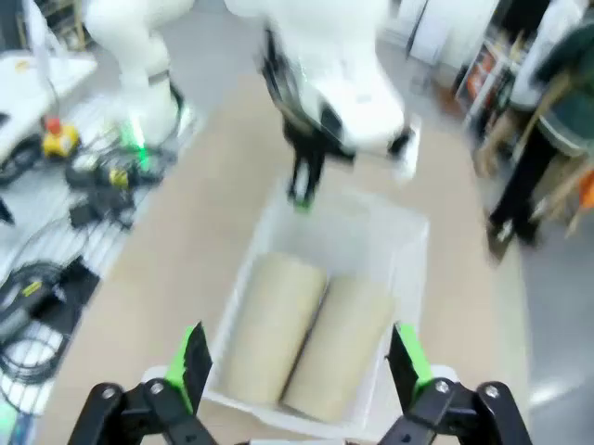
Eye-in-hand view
* **depth of the spot at pixel column 278, row 65:** 27.5 cm
* **the spot at pixel column 126, row 364 camera range:** 34.8 cm
* **measured depth of the spot at pixel column 251, row 57:** 237.5 cm
* **far object the spot at pixel column 504, row 268 vs the spot at pixel column 466, row 221:** the spot at pixel column 504, row 268
* **depth at the spot at pixel column 420, row 17:** 280.7 cm
* **depth of the spot at pixel column 308, row 360:** 33.3 cm
